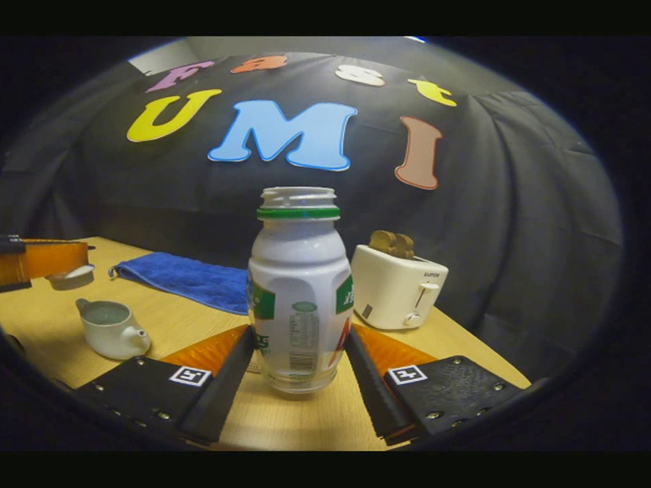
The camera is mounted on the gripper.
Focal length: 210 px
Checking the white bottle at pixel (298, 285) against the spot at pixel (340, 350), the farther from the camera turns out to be the spot at pixel (340, 350).
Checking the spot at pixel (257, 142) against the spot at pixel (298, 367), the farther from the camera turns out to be the spot at pixel (257, 142).
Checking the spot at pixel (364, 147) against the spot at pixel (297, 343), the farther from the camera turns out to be the spot at pixel (364, 147).
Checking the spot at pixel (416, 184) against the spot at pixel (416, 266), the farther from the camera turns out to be the spot at pixel (416, 184).
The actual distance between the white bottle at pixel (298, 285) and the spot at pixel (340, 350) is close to 0.069 m.
